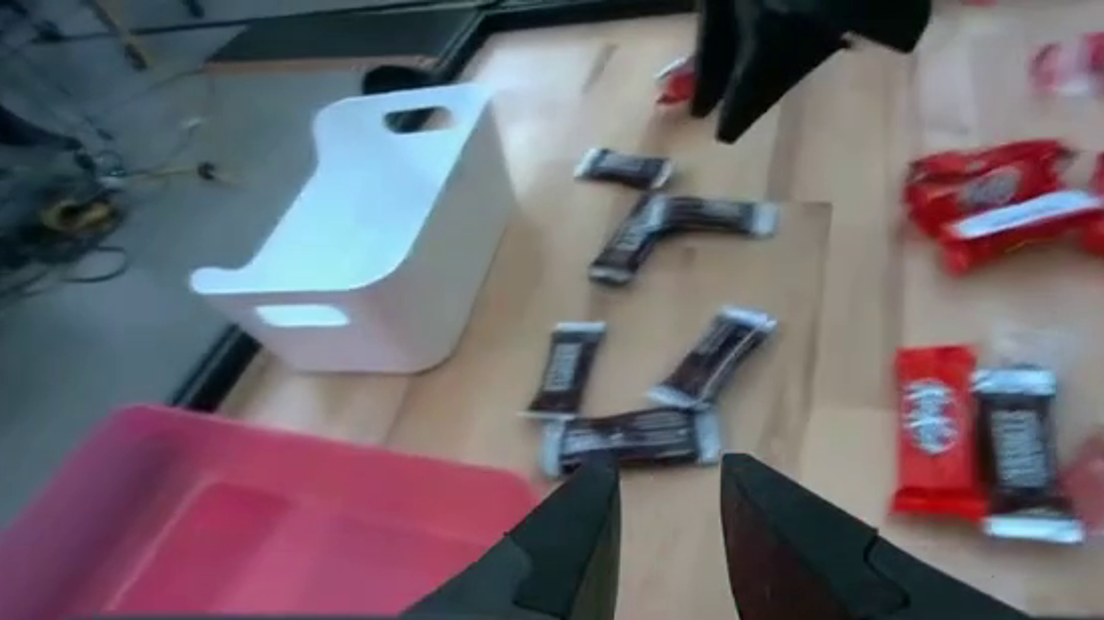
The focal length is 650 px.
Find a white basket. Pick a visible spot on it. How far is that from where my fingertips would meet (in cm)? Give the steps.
Where the fingertips would meet: pixel (672, 481), depth ≈ 11.0 cm
White basket: pixel (350, 293), depth ≈ 33.1 cm
Ahead = object depth - fingertip depth = 33.1 - 11.0 = 22.1 cm
Right of the fingertips ≈ -14.4 cm
Down from the fingertips ≈ -5.7 cm
Straight-line distance = sqrt(ahead^2 + right^2 + down^2) = sqrt(22.1^2 + (-14.4)^2 + (-5.7)^2) = 27.0 cm
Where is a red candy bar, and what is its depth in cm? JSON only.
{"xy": [938, 484], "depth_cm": 27.3}
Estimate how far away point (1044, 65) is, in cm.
44.0
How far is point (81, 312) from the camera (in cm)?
211.2
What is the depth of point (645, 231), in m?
0.42
